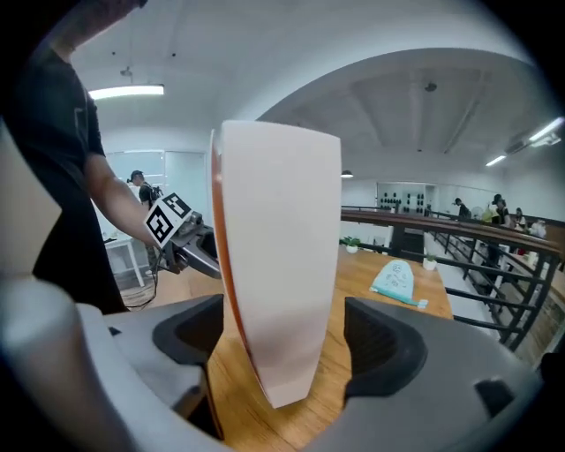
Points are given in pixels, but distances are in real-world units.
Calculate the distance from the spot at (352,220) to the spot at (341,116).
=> It's about 3868mm.
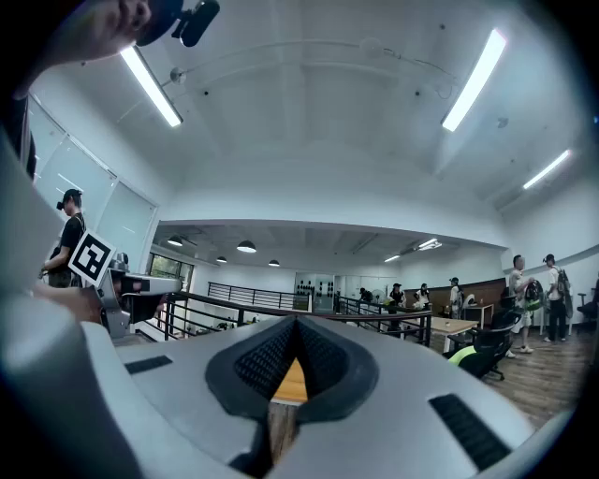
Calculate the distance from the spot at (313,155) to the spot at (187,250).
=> It's about 5710mm.
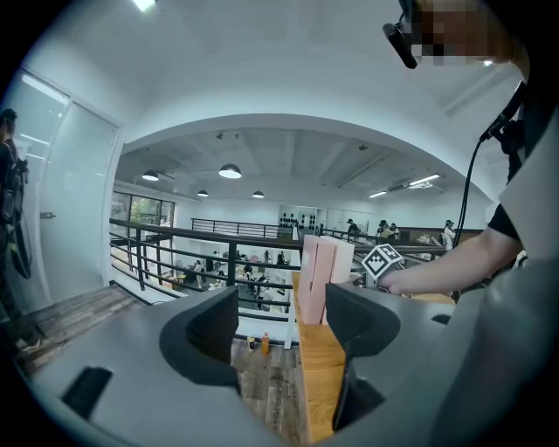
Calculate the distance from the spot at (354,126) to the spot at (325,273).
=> It's about 1403mm.
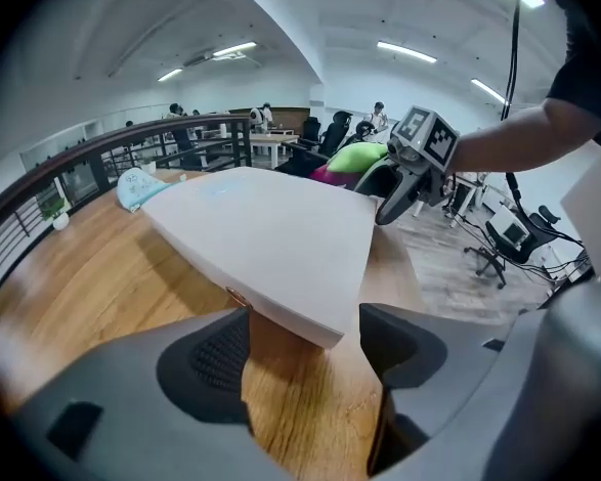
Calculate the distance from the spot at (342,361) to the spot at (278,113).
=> It's about 5607mm.
